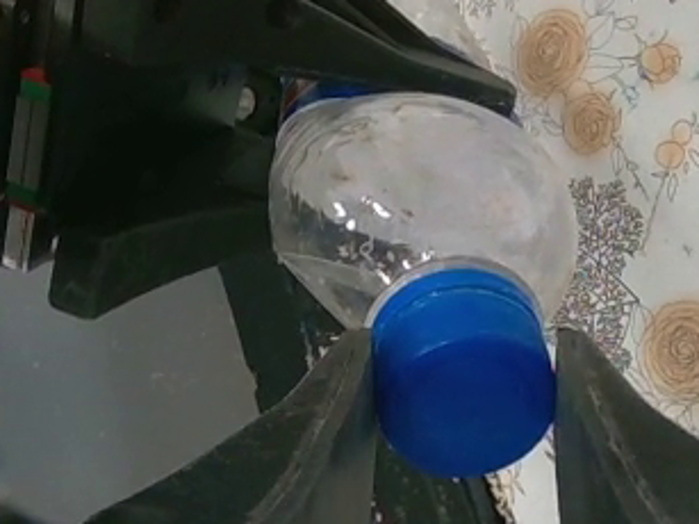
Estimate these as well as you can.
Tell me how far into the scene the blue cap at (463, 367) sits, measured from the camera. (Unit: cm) 13.7 centimetres
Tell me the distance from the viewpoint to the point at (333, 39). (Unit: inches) 8.5 inches
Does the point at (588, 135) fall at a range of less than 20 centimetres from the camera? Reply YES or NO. NO
